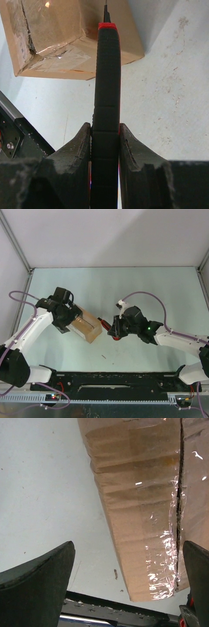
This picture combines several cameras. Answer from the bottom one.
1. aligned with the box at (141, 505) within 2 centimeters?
No
